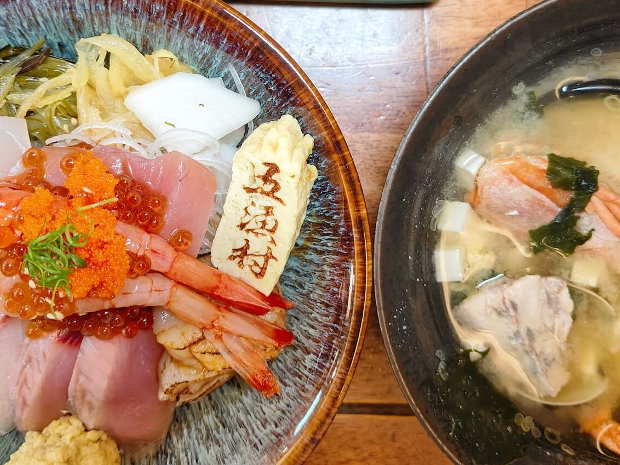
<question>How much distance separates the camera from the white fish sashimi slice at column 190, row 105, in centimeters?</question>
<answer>25.2</answer>
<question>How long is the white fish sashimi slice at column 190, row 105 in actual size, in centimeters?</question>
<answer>4.3</answer>
